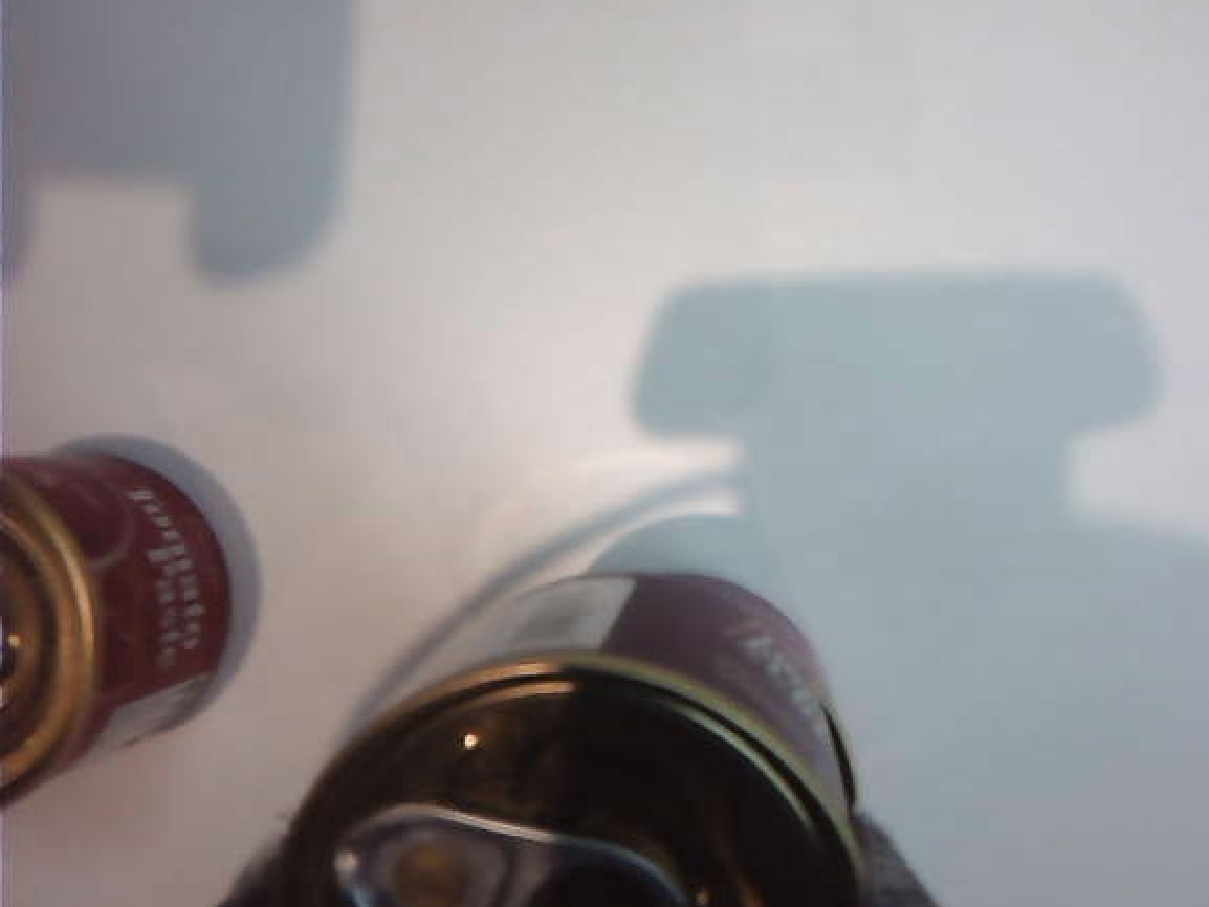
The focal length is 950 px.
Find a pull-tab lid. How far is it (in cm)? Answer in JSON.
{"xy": [453, 889], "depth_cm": 8.9}
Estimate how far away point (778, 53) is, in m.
0.16
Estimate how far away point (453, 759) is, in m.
0.09
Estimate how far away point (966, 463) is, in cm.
15.9
